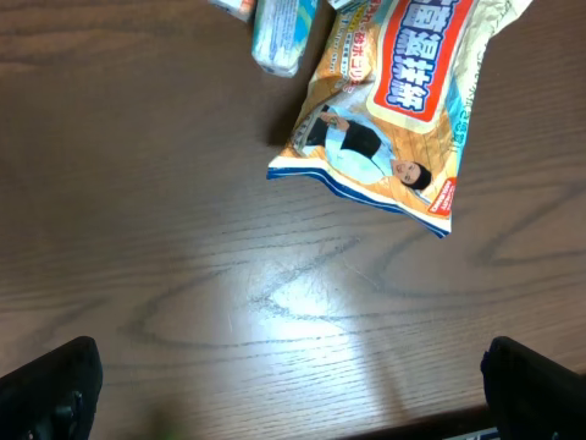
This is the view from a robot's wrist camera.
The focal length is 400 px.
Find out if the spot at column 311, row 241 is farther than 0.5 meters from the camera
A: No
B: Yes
A: No

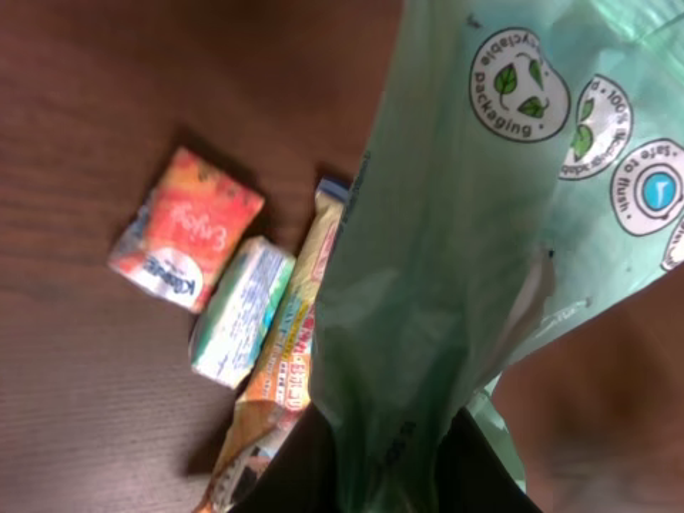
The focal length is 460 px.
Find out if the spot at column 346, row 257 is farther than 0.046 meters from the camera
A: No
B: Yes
B: Yes

